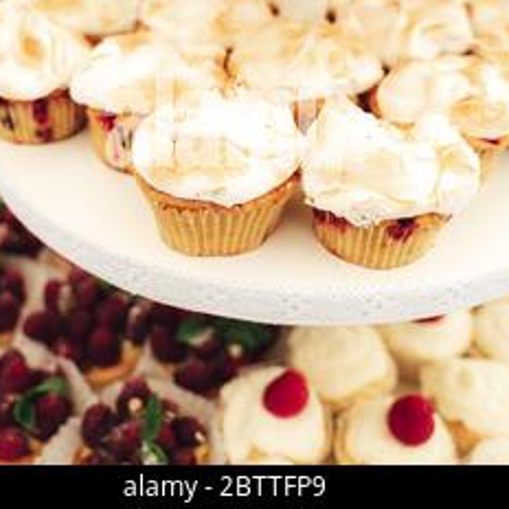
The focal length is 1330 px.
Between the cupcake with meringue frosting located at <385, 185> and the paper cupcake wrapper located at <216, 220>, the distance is 7 cm.
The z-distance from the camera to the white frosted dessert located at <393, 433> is 65 cm.
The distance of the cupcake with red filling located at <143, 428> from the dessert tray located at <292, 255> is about 13 cm.
